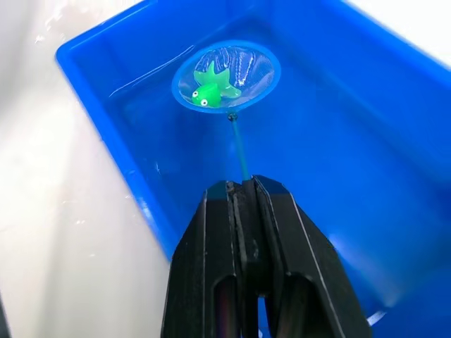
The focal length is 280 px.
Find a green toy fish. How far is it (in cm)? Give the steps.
Pixel: (215, 87)
Opposite edges: (192, 96), (229, 77)
Size in pixels = √((229 - 192)² + (96 - 77)²) = 42 px
True size ≈ 3.0 cm
Depth = focal length · true size / size in pixels = 280 · 3.0 / 42 = 20.0 cm
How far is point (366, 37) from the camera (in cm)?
18.0
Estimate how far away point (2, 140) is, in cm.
26.3
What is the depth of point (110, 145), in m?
0.166
